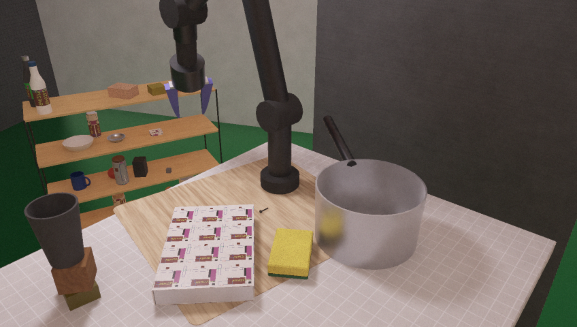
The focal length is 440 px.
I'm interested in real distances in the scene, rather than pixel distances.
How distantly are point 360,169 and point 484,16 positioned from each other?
0.437m

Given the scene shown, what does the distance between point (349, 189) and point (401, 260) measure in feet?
0.635

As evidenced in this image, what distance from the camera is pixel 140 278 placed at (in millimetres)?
753

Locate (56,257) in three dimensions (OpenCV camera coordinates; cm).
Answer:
(-34.0, 13.7, 64.7)

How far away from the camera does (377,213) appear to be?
91.6 cm

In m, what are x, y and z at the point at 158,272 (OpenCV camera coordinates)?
(-0.211, 0.177, 0.715)

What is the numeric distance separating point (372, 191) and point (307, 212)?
0.142 metres

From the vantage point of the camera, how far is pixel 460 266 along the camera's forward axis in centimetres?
78.3

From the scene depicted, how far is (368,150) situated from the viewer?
1.294 metres

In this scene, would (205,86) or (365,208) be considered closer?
(365,208)

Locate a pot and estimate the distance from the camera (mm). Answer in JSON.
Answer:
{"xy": [369, 197], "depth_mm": 925}

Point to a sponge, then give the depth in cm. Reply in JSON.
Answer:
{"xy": [290, 254], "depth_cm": 76.8}

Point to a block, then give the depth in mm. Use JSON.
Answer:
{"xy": [76, 275], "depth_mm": 670}

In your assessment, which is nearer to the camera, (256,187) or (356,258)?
(356,258)

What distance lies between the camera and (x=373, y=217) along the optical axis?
71.7 centimetres

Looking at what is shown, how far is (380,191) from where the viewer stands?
910 mm

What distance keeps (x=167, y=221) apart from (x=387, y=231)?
442mm

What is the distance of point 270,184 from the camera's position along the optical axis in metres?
0.975

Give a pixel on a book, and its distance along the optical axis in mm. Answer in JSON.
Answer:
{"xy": [207, 256], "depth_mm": 751}

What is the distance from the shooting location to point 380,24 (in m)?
1.127

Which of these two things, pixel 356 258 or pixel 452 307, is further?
pixel 356 258
